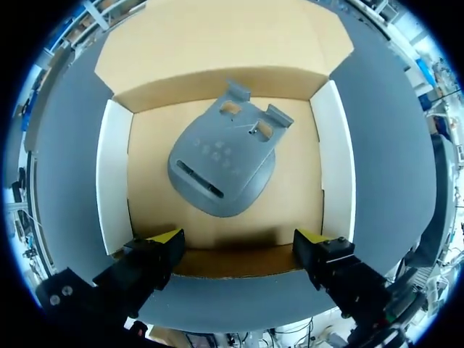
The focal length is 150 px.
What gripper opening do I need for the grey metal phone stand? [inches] Approximately 3.2 inches.
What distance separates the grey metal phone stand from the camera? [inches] It's roughly 4.4 inches from the lens.
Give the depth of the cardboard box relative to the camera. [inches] Looks like 4.3 inches.
